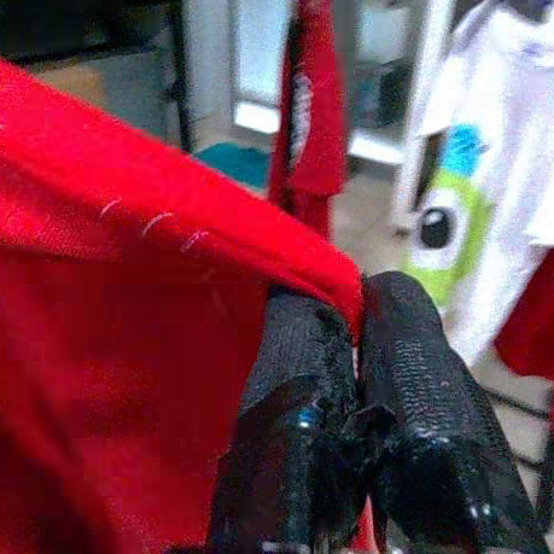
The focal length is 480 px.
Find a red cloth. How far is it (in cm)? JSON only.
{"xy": [40, 385], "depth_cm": 13.7}
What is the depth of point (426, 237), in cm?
92.7
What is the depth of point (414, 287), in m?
0.081
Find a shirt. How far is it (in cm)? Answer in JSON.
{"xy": [530, 95], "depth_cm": 75.4}
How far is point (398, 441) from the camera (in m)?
0.058
